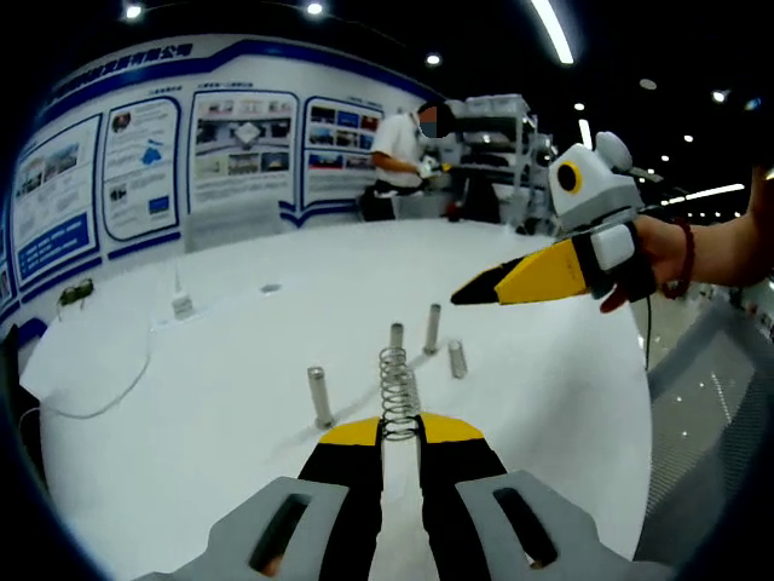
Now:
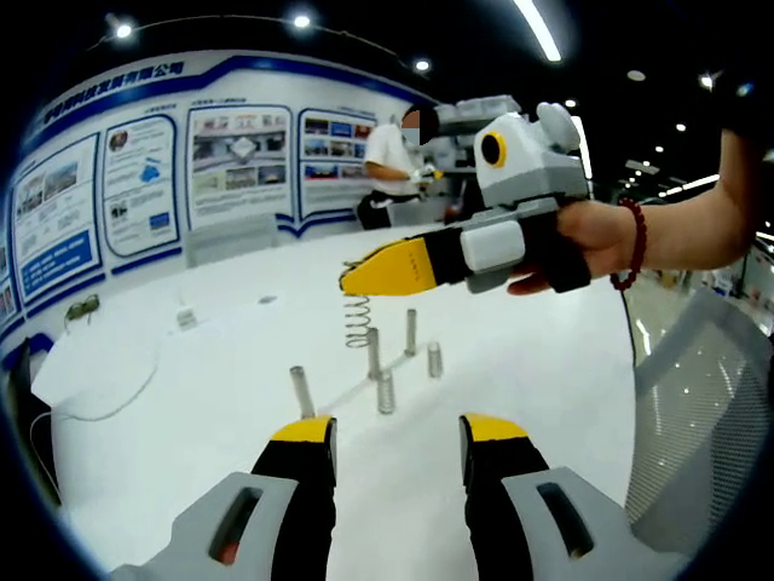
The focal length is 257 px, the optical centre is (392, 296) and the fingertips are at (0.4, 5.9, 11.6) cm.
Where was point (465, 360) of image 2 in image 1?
[488, 360]
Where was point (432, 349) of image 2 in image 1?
[453, 348]
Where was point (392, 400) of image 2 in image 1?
[417, 401]
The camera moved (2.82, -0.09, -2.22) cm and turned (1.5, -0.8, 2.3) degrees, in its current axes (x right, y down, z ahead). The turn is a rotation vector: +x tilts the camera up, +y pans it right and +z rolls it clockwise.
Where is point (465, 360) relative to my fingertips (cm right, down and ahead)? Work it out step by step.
Match in image 1: (488, 360)
Lens distortion: too large to triangulate
Estimated depth: about 29.6 cm
Right of the camera: about 8.8 cm
Down from the camera: about 7.7 cm
Offset = (right, down, depth) - fingertips = (8.8, 7.7, 29.6) - (0.4, 5.9, 11.6) = (8.4, 1.8, 18.0) cm
Between the fingers? no
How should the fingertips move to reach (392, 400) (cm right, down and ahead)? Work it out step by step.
Match in image 1: (417, 401)
Lens distortion: too large to triangulate
Estimated depth: about 23.6 cm
Right of the camera: about 0.0 cm
Down from the camera: about 10.1 cm
Offset = (right, down, depth) - fingertips = (0.0, 10.1, 23.6) - (0.4, 5.9, 11.6) = (-0.4, 4.2, 12.0) cm
Between the fingers? no
